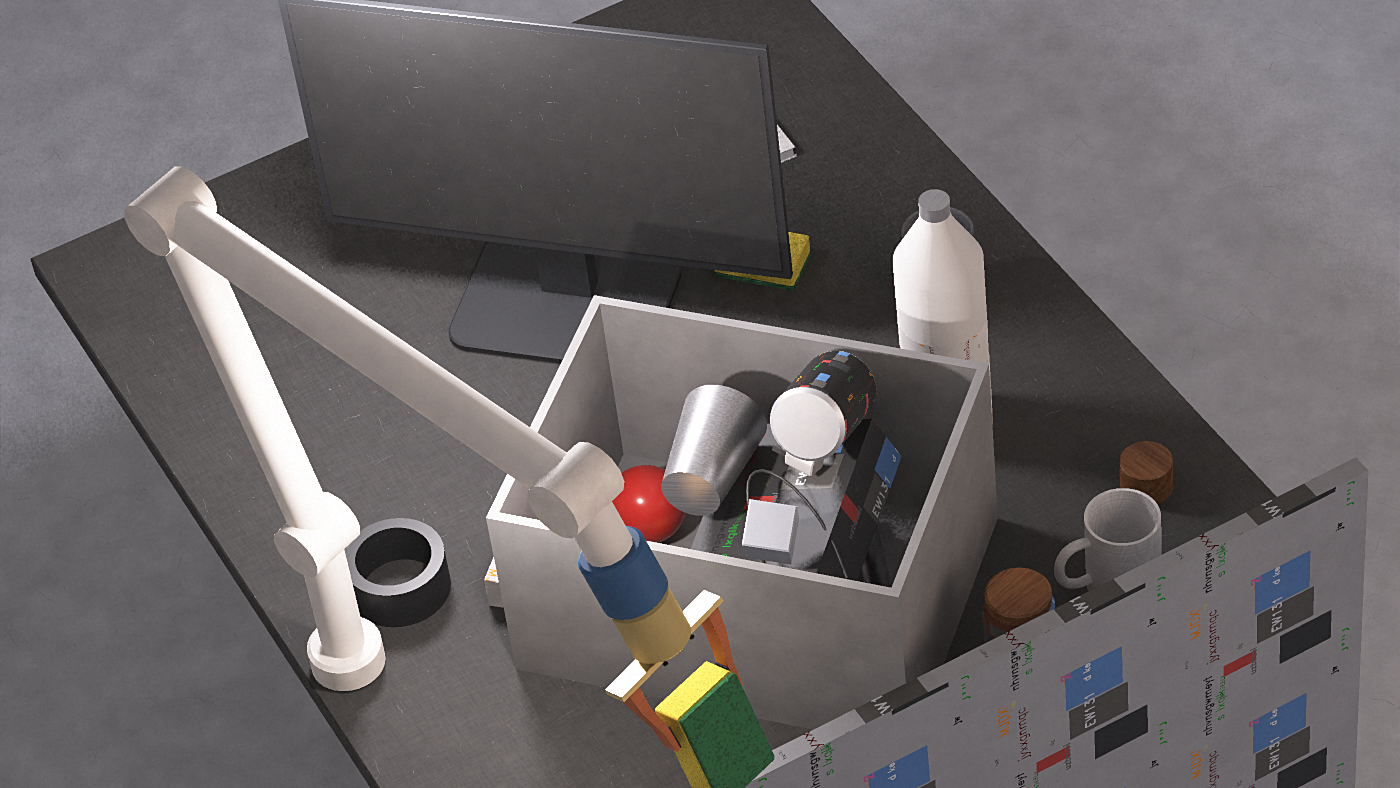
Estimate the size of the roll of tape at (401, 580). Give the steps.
Real span ≈ 11.1 cm
Edges: (387, 519), (412, 624)
Span in the image = √((412 − 387)² + (624 − 519)²) = 108 px
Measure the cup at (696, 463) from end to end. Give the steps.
Real span ≈ 12.6 cm
Edges: (672, 504), (740, 392)
Span in the image = √((740 − 672)² + (504 − 392)²) = 131 px
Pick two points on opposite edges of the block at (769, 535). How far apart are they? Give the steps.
Real span ≈ 5.4 cm
Edges: (765, 560), (775, 503)
Span in the image = √((775 − 765)² + (560 − 503)²) = 58 px
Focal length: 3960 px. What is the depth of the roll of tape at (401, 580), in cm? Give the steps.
Distance from the camera = focal length × real span / span in the image = 3960 × 11.1 / 108 = 407.0 cm
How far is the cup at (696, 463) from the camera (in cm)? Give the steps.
Distance from the camera = focal length × real span / span in the image = 3960 × 12.6 / 131 = 380.9 cm
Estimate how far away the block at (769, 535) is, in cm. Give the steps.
Distance from the camera = focal length × real span / span in the image = 3960 × 5.4 / 58 = 368.7 cm
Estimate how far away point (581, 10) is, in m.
5.492
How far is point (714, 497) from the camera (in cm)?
375.3
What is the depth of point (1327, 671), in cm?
389.7
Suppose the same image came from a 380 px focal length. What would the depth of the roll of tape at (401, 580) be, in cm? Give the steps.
Distance from the camera = focal length × real span / span in the image = 380 × 11.1 / 108 = 39.1 cm
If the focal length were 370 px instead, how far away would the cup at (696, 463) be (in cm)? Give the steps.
Distance from the camera = focal length × real span / span in the image = 370 × 12.6 / 131 = 35.6 cm
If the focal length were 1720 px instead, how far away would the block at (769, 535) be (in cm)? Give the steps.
Distance from the camera = focal length × real span / span in the image = 1720 × 5.4 / 58 = 160.1 cm
